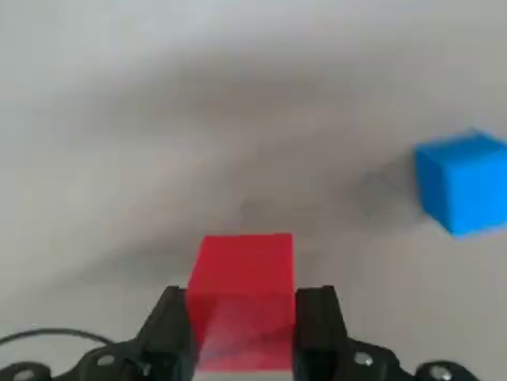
Tracing a straight line with your finger from the blue magnetic block @ [469, 181] toward the red magnetic block @ [243, 297], do you move left or right? left
Shove the red magnetic block @ [243, 297] away from the blue magnetic block @ [469, 181]: does it go left or right in this picture? left
